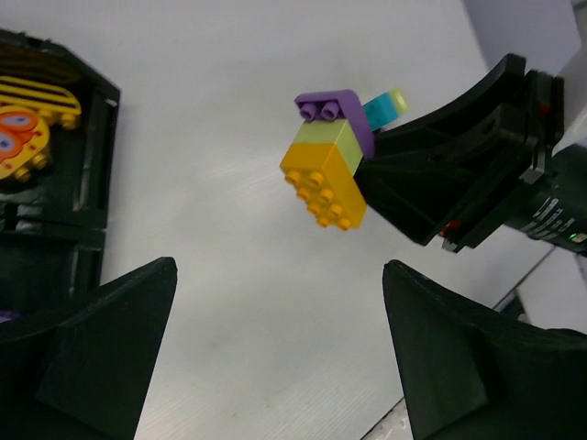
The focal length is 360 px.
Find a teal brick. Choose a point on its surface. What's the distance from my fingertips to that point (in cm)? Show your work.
Where the fingertips would meet: pixel (276, 266), depth ≈ 14.9 cm
Teal brick: pixel (385, 104), depth ≈ 39.3 cm
Ahead = object depth - fingertip depth = 39.3 - 14.9 = 24.4 cm
Right of the fingertips ≈ 11.1 cm
Down from the fingertips ≈ -14.9 cm
Straight-line distance = √(ahead² + right² + down²) = √(24.4² + 11.1² + (-14.9)²) = 30.7 cm
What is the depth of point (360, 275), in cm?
43.4
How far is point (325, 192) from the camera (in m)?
0.216
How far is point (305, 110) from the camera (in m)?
0.218
